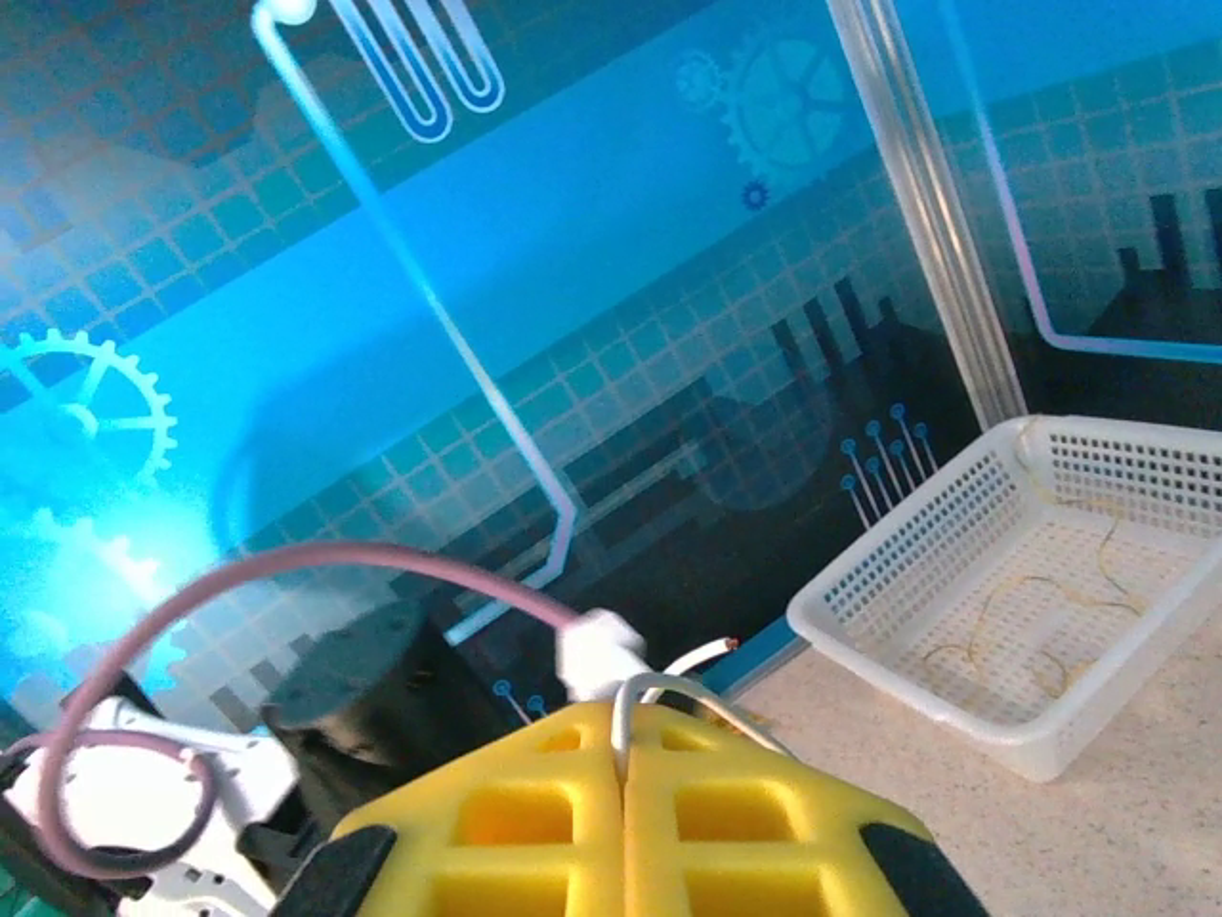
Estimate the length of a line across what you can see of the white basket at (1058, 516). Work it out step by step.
Actual span ≈ 25.6 cm
Edges: (941, 469), (1154, 670)
Apparent span = sqrt((1154 - 941)^2 + (670 - 469)^2) = 293 px
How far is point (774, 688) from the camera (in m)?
0.768
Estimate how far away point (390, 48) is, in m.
0.617
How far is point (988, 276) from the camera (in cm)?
80.8
